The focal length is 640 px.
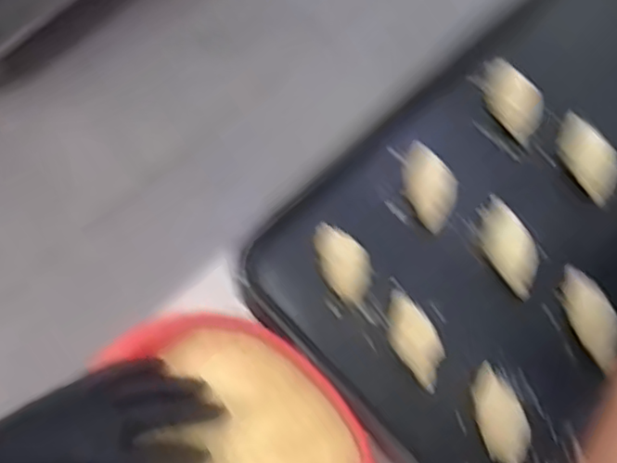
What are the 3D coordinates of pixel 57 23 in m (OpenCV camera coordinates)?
(-0.648, -0.539, 1.705)

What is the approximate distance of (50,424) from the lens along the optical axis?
1.427 feet

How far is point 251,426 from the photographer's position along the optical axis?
48.9 centimetres

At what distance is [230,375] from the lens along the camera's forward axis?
497 millimetres

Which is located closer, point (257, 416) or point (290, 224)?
point (257, 416)

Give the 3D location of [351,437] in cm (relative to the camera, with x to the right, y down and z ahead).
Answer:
(3.3, 15.8, 49.2)

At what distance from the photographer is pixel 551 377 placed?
51.3 centimetres

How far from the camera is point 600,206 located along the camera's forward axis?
551mm

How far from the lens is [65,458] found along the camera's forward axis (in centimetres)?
42.8

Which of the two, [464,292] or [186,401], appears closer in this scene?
[186,401]

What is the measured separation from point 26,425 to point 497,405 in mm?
336

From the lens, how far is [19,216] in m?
1.775

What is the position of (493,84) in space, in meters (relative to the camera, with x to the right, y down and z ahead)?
(0.166, -0.132, 0.572)

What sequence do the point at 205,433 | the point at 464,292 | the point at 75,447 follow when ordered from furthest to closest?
the point at 464,292, the point at 205,433, the point at 75,447

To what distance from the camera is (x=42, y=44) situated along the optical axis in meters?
1.766

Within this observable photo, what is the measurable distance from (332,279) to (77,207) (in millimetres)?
1404

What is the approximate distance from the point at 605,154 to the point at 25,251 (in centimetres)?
162.5

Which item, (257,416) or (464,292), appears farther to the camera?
(464,292)

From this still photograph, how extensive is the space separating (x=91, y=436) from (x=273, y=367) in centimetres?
13.8

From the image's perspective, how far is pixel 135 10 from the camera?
1.867 metres

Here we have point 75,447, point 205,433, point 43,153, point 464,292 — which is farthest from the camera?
point 43,153

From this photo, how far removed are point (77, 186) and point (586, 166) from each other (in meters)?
1.487

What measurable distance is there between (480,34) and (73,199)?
1425 millimetres
